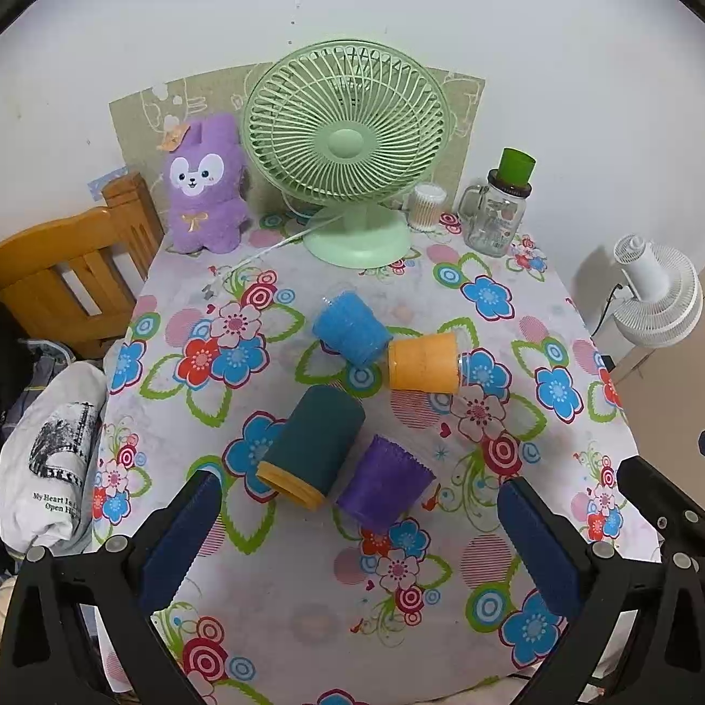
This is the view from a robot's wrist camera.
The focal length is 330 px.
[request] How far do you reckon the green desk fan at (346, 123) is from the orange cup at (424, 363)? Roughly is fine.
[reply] 26 centimetres
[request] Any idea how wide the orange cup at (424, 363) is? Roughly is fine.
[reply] 7 centimetres
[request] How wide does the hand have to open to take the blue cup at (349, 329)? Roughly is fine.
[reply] 8 centimetres
